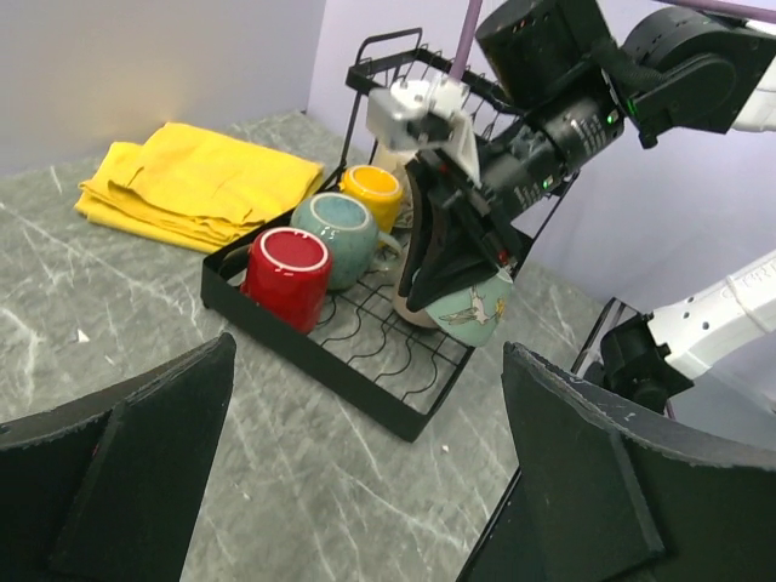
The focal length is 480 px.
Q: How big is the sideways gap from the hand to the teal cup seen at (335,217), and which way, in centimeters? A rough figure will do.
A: left 6 cm
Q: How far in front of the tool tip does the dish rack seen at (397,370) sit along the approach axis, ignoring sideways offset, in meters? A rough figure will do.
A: approximately 0.20 m
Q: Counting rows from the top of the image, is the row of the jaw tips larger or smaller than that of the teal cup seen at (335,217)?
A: larger
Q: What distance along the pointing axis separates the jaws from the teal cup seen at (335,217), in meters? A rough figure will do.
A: approximately 0.33 m
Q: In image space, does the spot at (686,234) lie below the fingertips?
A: no
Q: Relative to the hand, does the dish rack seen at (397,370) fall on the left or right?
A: right
